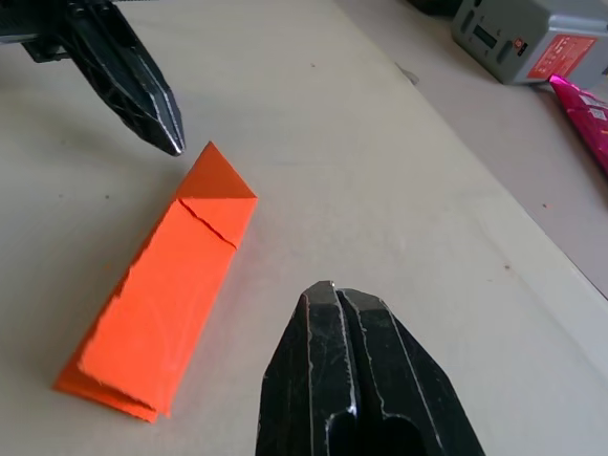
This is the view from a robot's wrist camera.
<question>How long is the orange paper near <129, 362>?</question>
<answer>4.6 in</answer>
